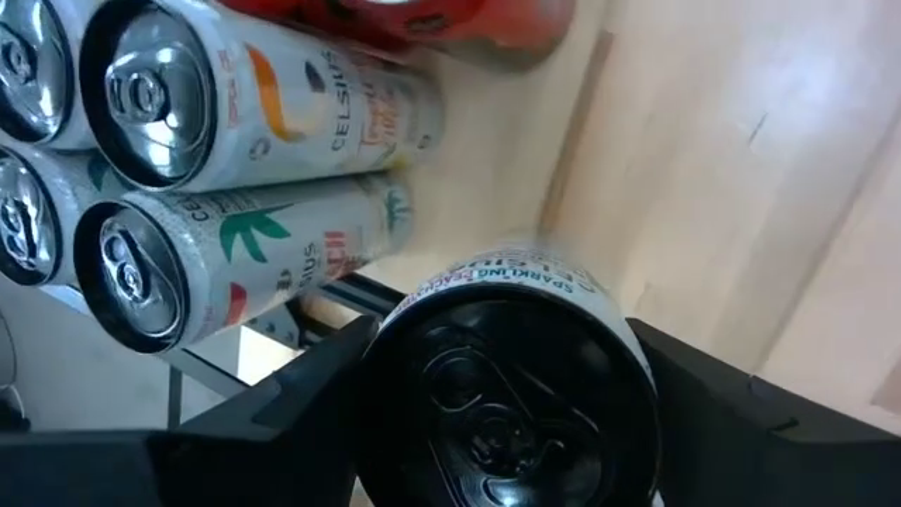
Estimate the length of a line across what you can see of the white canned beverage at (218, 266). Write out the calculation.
Physical size ≈ 12.8 cm
Opposite edges: (77, 277), (381, 255)
Apparent size = sqrt((381 - 77)^2 + (277 - 255)^2) = 305 px
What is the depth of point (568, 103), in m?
0.233
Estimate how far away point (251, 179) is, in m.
0.149
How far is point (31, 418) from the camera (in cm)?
242.6
